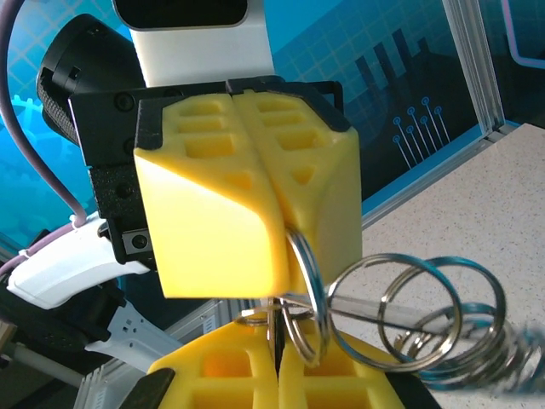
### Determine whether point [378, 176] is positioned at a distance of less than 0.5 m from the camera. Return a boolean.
False

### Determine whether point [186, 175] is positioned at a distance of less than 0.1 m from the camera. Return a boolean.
True

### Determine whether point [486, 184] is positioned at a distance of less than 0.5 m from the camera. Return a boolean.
False

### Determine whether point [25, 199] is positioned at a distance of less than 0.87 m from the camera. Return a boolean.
True

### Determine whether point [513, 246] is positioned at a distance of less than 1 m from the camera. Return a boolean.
True

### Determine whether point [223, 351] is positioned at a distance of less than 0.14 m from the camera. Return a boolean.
True

